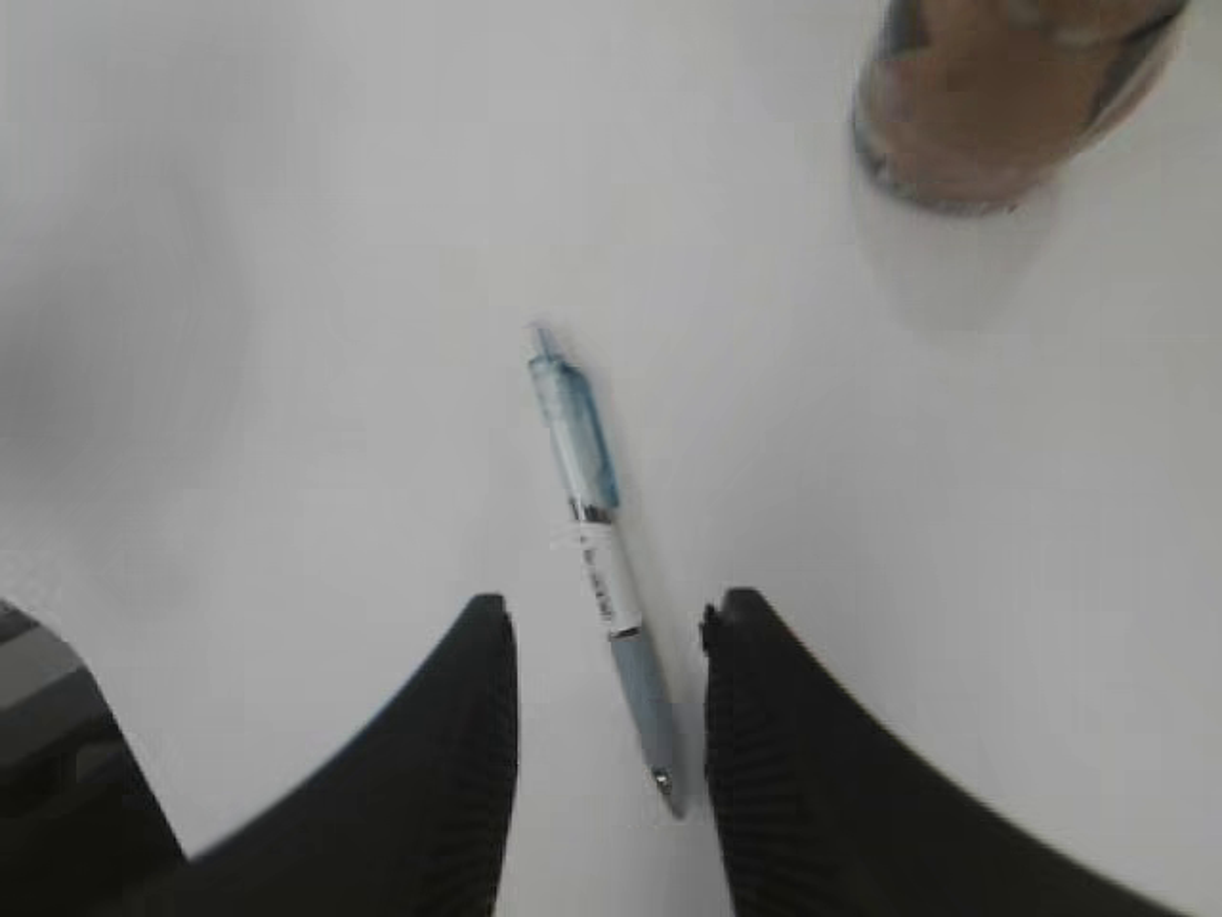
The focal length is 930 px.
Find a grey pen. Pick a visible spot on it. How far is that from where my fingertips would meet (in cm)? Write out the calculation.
Where the fingertips would meet: at (606, 618), depth ≈ 12.1 cm
Grey pen: at (562, 390), depth ≈ 27.5 cm
Forward = object depth - fingertip depth = 27.5 - 12.1 = 15.4 cm
Right of the fingertips ≈ -1.4 cm
Down from the fingertips ≈ -3.5 cm
Distance = √(forward² + right² + down²) = √(15.4² + (-1.4)² + (-3.5)²) = 15.9 cm
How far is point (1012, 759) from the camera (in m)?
0.265
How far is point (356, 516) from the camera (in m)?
0.292
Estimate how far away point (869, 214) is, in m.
0.275
